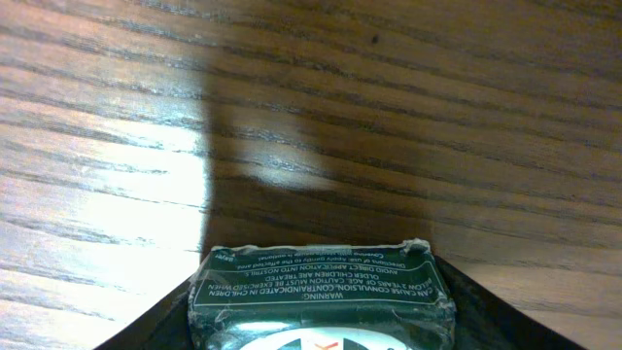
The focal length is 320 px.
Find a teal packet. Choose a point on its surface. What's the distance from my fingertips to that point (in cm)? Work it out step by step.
Where the fingertips would meet: pixel (307, 289), depth ~ 9.5 cm
Teal packet: pixel (314, 297), depth ~ 6.8 cm
Forward = object depth - fingertip depth = 6.8 - 9.5 = -2.7 cm
Right of the fingertips ~ 0.2 cm
Down from the fingertips ~ -0.8 cm
Distance = sqrt(forward**2 + right**2 + down**2) = sqrt((-2.7)**2 + 0.2**2 + (-0.8)**2) = 2.8 cm
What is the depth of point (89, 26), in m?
0.064
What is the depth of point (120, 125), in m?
0.074
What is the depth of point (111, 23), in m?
0.064
